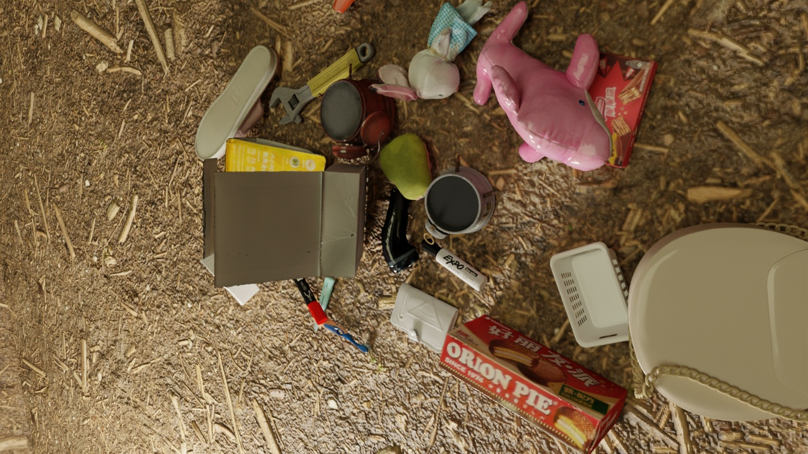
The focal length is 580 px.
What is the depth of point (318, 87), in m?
1.036
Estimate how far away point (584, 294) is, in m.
0.740
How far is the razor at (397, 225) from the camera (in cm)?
95.8
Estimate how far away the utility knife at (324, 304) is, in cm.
112.0
